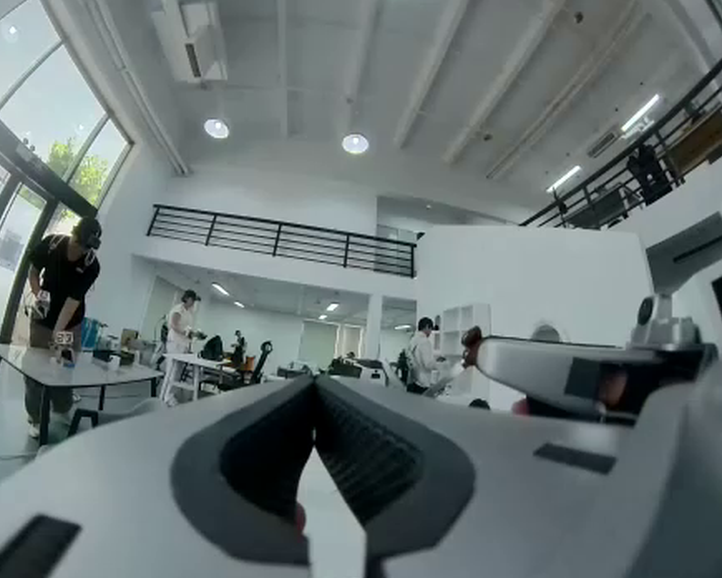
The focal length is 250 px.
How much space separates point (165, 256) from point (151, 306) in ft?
5.420

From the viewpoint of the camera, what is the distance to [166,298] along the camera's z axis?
5321 mm

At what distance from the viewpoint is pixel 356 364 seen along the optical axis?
12.341 ft

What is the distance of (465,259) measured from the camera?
3.663 metres

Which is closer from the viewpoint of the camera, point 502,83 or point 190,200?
point 502,83

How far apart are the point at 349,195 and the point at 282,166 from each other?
1685 millimetres

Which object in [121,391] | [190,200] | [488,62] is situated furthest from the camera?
[190,200]

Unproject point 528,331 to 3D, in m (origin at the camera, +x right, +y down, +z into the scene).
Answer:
(1.754, 0.471, 2.504)

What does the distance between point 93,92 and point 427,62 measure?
234.87 inches

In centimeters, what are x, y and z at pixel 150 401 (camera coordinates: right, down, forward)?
(-94.9, 57.6, 88.9)

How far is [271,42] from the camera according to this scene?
115.85 inches

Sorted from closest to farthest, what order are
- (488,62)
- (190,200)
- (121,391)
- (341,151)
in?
(121,391)
(488,62)
(190,200)
(341,151)

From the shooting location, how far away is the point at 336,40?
309.4cm

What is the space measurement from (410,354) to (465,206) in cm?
427.4

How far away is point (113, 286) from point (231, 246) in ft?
8.262

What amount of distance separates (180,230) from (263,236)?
187.9 cm

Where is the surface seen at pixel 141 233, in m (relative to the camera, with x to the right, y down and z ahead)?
(-4.568, -1.064, 3.915)

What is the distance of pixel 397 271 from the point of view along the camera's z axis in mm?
5259

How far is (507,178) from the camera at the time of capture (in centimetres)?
619.4

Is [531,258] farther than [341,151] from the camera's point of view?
No

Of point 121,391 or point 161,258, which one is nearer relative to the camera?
point 121,391

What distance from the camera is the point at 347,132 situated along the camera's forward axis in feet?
16.844

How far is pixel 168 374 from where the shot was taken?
2451 millimetres
